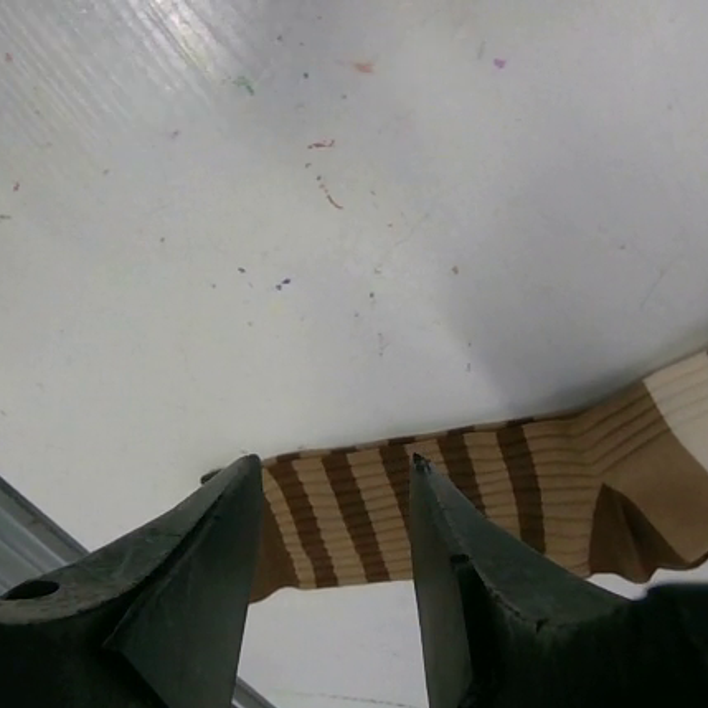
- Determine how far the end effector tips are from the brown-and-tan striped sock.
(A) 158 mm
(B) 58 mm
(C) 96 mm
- A
